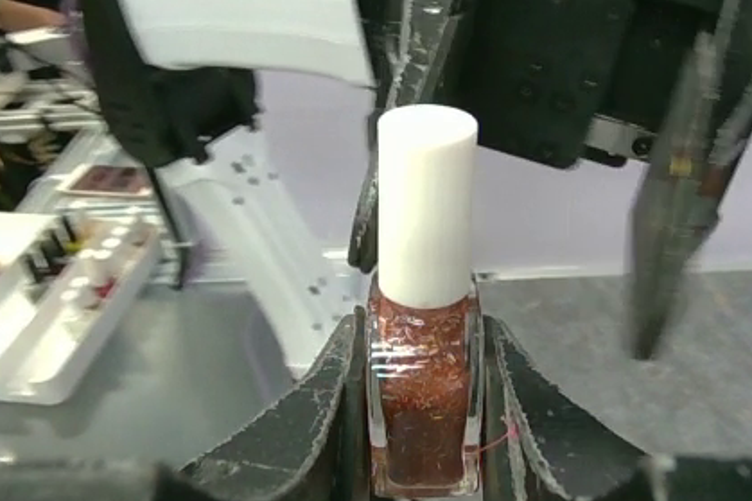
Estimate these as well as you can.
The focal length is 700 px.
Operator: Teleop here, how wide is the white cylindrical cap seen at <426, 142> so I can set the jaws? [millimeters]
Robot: 15 millimeters.
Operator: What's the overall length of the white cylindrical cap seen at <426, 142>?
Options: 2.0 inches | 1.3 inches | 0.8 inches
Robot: 1.3 inches
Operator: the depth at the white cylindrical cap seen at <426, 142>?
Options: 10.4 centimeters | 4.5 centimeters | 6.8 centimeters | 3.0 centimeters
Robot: 10.4 centimeters
